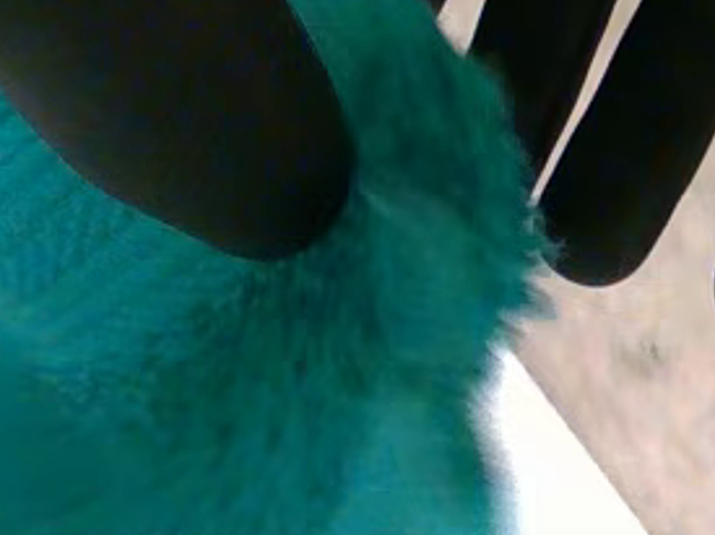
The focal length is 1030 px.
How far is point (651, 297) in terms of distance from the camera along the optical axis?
0.635 meters

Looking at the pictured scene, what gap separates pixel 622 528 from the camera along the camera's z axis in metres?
0.623

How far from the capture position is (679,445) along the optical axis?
0.628m

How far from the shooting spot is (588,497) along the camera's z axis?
0.620 metres

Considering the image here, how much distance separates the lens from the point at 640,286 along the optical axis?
0.638m

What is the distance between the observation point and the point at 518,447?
1.962 ft

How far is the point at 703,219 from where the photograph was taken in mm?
615
